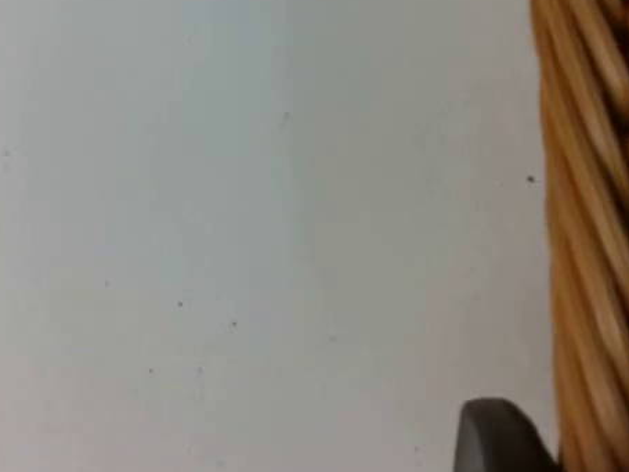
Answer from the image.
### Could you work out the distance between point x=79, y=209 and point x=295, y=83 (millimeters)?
49 mm

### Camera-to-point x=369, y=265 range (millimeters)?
162 mm

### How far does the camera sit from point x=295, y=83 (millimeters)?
167 mm

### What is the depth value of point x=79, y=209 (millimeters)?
166 mm

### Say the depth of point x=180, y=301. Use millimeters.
163 mm

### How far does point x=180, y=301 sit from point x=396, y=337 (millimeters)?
42 mm

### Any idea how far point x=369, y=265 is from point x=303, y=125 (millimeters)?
30 mm

